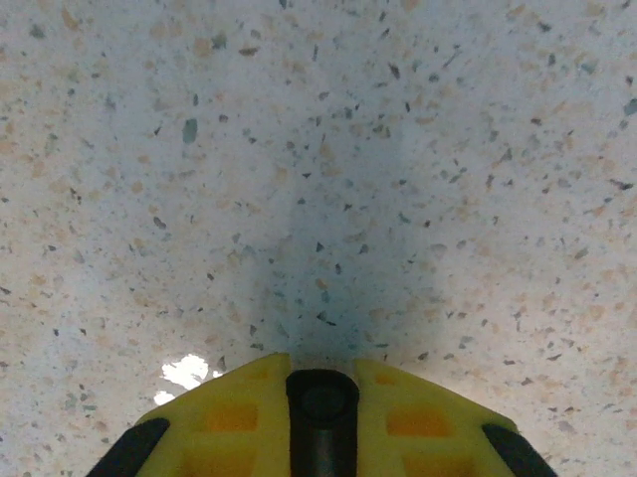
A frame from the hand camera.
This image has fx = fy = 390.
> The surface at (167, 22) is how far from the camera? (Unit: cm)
~8.1 cm.
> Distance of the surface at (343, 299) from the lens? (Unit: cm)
~9.2 cm.
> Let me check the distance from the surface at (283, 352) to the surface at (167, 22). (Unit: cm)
~7.9 cm.
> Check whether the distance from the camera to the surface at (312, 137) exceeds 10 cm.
No.
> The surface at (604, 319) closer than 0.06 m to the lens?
No.
